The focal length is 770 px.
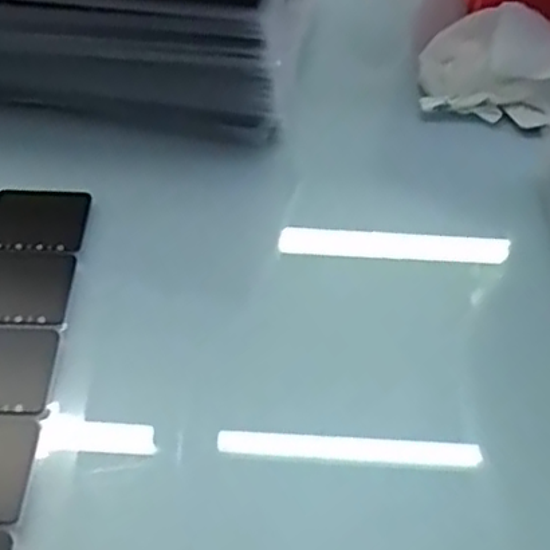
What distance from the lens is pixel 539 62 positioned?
51.1 centimetres

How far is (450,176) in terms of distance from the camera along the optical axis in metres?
0.547

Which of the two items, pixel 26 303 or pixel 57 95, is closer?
pixel 26 303

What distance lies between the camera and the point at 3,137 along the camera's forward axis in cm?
49.9

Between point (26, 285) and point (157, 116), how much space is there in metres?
0.153

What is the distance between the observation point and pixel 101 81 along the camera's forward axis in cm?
46.8

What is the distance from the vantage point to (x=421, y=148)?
1.797ft

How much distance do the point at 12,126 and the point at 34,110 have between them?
0.020 metres

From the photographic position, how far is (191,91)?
0.475 meters

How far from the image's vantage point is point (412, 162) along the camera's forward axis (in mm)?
558

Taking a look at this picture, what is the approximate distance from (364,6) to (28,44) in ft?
1.165

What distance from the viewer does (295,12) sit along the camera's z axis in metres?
0.535

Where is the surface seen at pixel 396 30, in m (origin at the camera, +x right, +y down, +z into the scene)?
(0.118, -0.237, 0.753)

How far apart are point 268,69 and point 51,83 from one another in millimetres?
134

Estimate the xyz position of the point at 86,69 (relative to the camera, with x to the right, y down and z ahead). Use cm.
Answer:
(-11.4, -12.4, 46.2)

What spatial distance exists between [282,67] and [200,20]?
59 mm

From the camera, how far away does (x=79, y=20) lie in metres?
0.452

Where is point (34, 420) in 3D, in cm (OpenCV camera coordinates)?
(-10.6, 6.4, 33.7)

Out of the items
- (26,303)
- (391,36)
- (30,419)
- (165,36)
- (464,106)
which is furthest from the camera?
(391,36)

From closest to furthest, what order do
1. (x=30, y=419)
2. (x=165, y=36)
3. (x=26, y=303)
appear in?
(x=30, y=419)
(x=26, y=303)
(x=165, y=36)

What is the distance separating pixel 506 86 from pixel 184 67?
0.215 metres

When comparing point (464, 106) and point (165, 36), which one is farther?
point (464, 106)

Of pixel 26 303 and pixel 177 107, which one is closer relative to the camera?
pixel 26 303
